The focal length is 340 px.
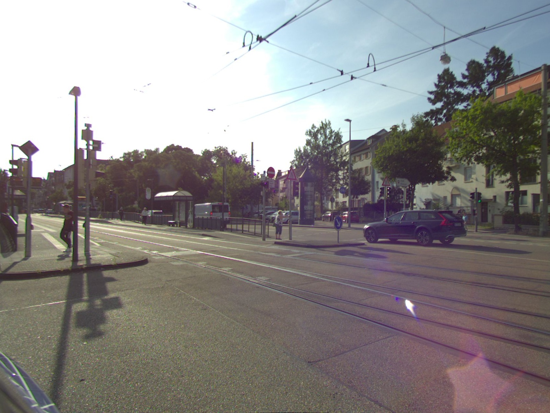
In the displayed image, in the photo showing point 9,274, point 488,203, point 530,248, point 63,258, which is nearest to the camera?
point 9,274

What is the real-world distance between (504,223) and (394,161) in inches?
421

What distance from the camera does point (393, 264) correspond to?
31.0 feet

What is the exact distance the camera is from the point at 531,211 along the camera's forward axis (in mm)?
31884

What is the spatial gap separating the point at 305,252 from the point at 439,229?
5.82 metres

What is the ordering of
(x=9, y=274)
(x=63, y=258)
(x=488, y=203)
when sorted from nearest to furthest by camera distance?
(x=9, y=274) < (x=63, y=258) < (x=488, y=203)

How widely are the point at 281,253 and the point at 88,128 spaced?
8.22m

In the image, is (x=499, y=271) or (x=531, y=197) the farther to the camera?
(x=531, y=197)

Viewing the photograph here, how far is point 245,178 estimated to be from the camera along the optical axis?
160ft

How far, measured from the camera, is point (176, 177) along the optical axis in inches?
2226

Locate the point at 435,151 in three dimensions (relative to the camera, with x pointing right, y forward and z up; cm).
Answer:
(1604, 3345, 529)

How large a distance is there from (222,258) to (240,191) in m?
34.0

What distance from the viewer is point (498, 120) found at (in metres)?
22.5

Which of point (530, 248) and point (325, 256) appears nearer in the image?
point (325, 256)

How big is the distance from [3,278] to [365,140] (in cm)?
6897

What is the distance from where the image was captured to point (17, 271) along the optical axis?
809 cm

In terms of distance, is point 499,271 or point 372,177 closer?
point 499,271

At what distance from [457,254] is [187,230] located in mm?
19193

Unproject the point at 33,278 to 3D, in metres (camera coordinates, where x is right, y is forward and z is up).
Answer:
(-5.25, 7.74, -1.52)

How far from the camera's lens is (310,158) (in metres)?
57.2

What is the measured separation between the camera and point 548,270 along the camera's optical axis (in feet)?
26.9

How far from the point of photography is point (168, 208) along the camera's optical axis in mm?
60815

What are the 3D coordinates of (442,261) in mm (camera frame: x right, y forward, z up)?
(4915, 9829, -1556)
